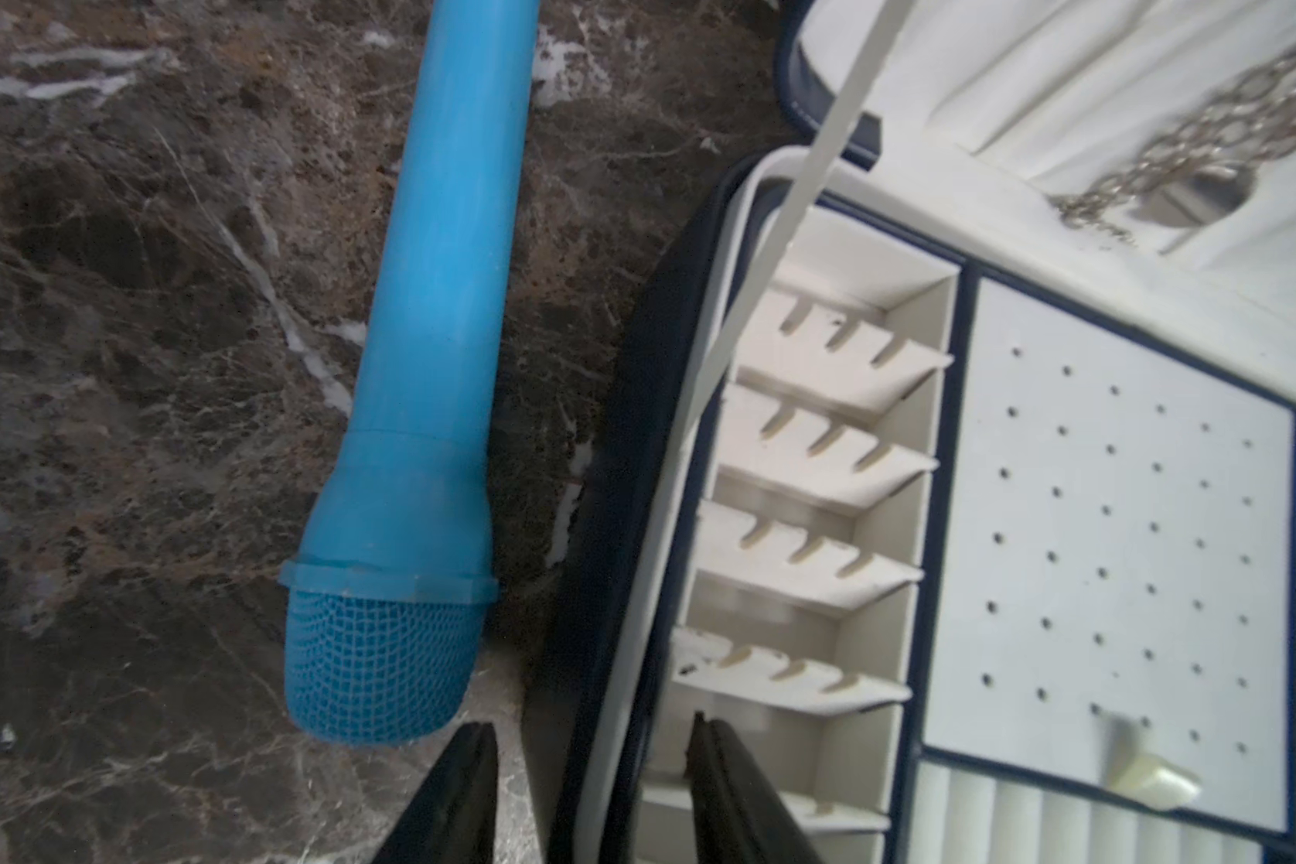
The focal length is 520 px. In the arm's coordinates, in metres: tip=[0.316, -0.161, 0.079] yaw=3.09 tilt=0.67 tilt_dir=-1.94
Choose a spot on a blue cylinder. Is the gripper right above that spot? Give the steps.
Blue cylinder: at (392, 583)
Spot straight below the gripper: (594, 743)
Gap right in the image ≈ -0.038 m
Gap up in the image ≈ 0.026 m
Image right, in the arm's axes = (cos(yaw), sin(yaw)) = (cos(3.09), sin(3.09)) = (-0.999, 0.052)
Image up, in the arm's axes = (-sin(yaw), cos(yaw)) = (-0.052, -0.999)
Move = gap right × image right + gap up × image up = -0.038 × (-0.999, 0.052) + 0.026 × (-0.052, -0.999) = (0.037, -0.028) m
Goal = tip + move = (0.316, -0.161) + (0.037, -0.028) = (0.353, -0.189) m
Length of the move = √(0.037² + (-0.028)²) = 0.046 m
Lined up (within 0.02 m)? 0.046 ≥ 0.02, so no
